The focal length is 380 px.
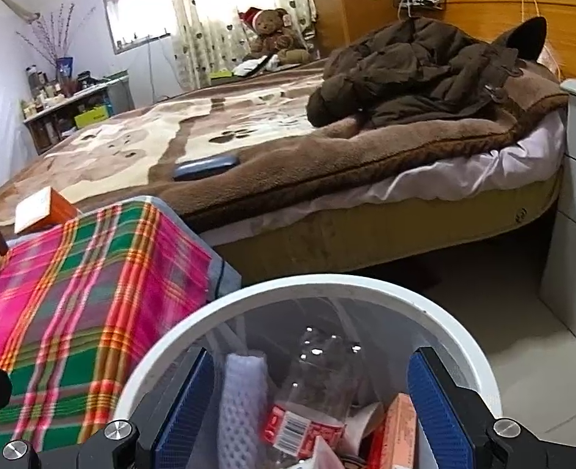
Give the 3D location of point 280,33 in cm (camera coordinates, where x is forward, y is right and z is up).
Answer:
(231.9, -6.7, 137.5)

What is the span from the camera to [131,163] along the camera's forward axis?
3.087ft

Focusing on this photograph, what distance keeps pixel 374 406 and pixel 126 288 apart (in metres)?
0.25

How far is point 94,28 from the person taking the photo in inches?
86.52

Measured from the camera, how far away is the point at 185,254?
0.50 metres

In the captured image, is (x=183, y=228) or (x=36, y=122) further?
(x=36, y=122)

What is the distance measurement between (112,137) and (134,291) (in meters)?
1.21

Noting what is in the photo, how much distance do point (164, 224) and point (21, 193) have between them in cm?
81.0

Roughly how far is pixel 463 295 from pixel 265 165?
2.025 ft

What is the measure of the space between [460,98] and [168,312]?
71.4cm

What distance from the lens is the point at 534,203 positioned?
68.5cm

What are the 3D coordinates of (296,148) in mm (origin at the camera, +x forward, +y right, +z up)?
(681, 15, 157)

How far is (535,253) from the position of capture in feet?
3.12

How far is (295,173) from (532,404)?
663 millimetres

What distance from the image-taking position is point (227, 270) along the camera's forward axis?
0.61 meters

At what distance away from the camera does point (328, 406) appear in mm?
248

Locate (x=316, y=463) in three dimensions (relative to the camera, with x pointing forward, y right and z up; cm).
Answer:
(20.1, 1.6, -14.0)

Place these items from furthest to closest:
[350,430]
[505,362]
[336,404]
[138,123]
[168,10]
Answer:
[168,10] → [138,123] → [505,362] → [350,430] → [336,404]

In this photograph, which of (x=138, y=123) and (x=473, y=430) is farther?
(x=138, y=123)

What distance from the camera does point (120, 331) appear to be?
292 mm

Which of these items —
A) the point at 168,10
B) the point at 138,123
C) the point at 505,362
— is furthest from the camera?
the point at 168,10

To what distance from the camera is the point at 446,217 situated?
691 millimetres

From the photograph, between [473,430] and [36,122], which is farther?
[36,122]
